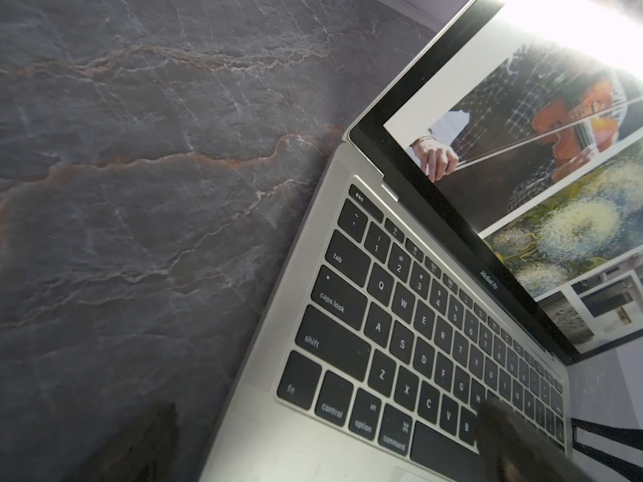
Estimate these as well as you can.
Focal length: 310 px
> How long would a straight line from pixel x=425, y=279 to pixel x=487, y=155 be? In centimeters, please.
7.3 centimeters
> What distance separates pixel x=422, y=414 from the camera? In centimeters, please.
16.3 centimeters
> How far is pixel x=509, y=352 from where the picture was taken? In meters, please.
0.239 meters
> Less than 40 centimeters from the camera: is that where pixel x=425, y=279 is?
Yes
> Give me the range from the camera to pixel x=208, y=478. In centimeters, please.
9.8 centimeters
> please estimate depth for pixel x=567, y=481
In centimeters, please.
6.4 centimeters
